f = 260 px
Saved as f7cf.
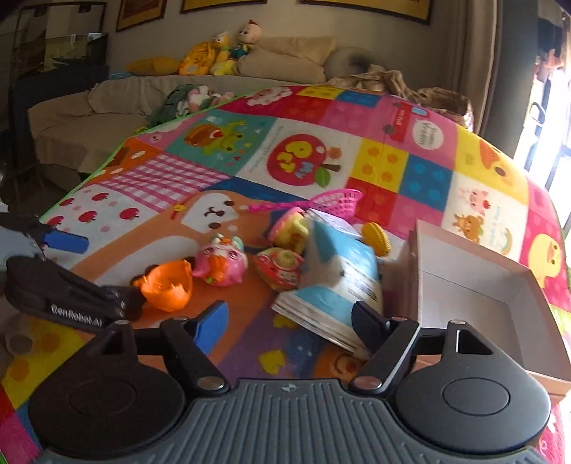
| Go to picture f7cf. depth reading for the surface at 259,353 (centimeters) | 19.7 |
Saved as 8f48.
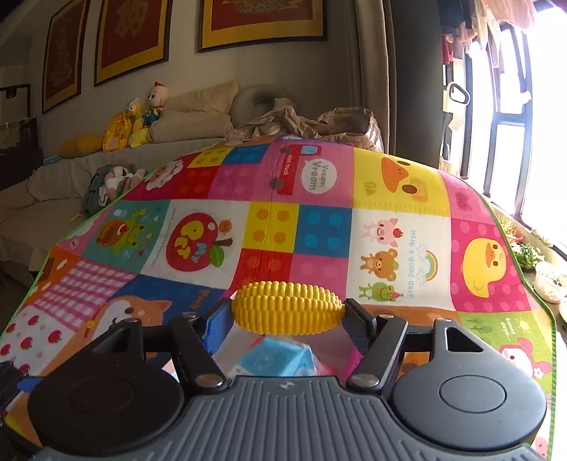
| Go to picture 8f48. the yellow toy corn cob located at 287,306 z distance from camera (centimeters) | 11.7 |
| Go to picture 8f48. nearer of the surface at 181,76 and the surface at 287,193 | surface at 287,193 |
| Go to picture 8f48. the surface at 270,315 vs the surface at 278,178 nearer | surface at 270,315 |
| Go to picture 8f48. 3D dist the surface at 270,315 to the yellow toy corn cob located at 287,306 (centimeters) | 0.9 |
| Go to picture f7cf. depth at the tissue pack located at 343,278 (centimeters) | 20.3 |
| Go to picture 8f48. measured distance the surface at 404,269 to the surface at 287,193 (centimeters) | 26.7 |
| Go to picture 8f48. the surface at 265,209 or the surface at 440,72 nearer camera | surface at 265,209 |
